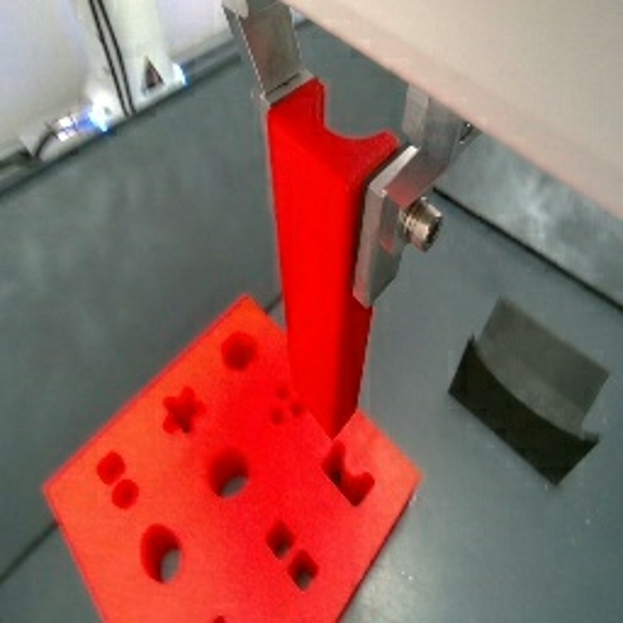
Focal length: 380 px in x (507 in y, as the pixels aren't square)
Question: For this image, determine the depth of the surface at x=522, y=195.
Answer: Maybe 52.7 centimeters.

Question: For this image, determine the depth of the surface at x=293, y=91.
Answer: Maybe 13.1 centimeters.

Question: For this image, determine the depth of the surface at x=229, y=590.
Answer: Maybe 28.4 centimeters.

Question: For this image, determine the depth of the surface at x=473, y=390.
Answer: Maybe 39.2 centimeters.

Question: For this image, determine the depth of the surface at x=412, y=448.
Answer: Maybe 38.9 centimeters.

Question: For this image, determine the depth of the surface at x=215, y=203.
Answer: Maybe 43.7 centimeters.

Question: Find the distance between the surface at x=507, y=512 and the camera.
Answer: 35.7 centimeters from the camera.

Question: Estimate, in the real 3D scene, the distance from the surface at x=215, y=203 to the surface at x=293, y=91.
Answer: Estimated: 32.3 centimeters.

